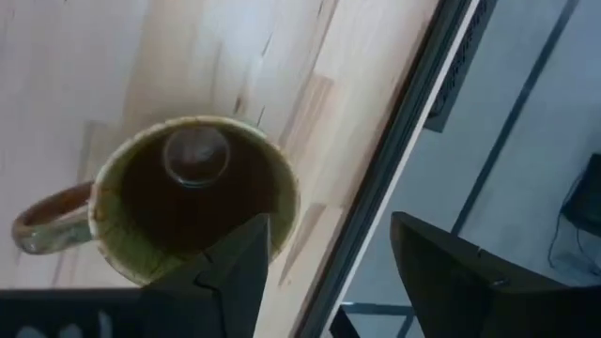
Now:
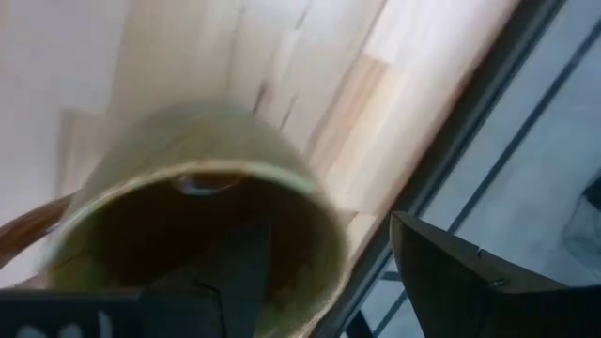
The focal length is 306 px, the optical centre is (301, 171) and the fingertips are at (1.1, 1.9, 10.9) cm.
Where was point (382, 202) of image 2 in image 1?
[346, 194]
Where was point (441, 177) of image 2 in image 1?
[392, 167]
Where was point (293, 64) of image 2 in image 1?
[261, 81]
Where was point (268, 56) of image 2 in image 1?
[241, 77]
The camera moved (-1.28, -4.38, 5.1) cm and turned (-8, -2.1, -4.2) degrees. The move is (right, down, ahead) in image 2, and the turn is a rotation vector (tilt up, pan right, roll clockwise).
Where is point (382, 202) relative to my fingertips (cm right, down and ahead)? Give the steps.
In image 1: (346, 194)
Lens distortion: small
Without the rotation = (346, 194) rotated by (8, 2.1, 4.2) degrees = (357, 155)
Shift in y = 155 - 202 = -47 px
Pixels from centre = 155 - 171 = -16 px
Depth = (focal length * move down - pixels from centre * move ahead) / shift = (306 * (-4.38) - (-16) * 5.1) / (-47) = (-1340.28 - (-81.6)) / (-47) = -1258.68 / (-47) = 26.8 cm
Right of the camera = (x - centre x) * depth / focal length = (382 - 301) * 26.8 / 306 = 7.1 cm
Down from the camera = (y - centre y) * depth / focal length = (202 - 171) * 26.8 / 306 = 2.7 cm
Offset = (right, down, depth) - fingertips = (7.1, 2.7, 26.8) - (1.1, 1.9, 10.9) = (6.0, 0.8, 15.9) cm
Is that point where the fingertips would close? no
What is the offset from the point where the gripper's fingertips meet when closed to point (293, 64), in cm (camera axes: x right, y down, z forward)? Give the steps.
In image 1: (261, 81)
Lens distortion: small
Without the rotation = (261, 81) rotated by (8, 2.1, 4.2) degrees = (279, 30)
Shift in y = 30 - 64 = -34 px
Pixels from centre = 30 - 171 = -141 px
Depth = (focal length * move down - pixels from centre * move ahead) / shift = (306 * (-4.38) - (-141) * 5.1) / (-34) = (-1340.28 - (-719.1)) / (-34) = -621.18 / (-34) = 18.3 cm
Right of the camera = (x - centre x) * depth / focal length = (293 - 301) * 18.3 / 306 = -0.5 cm
Down from the camera = (y - centre y) * depth / focal length = (64 - 171) * 18.3 / 306 = -6.4 cm
Offset = (right, down, depth) - fingertips = (-0.5, -6.4, 18.3) - (1.1, 1.9, 10.9) = (-1.6, -8.3, 7.4) cm
Is that point where the fingertips would close? no
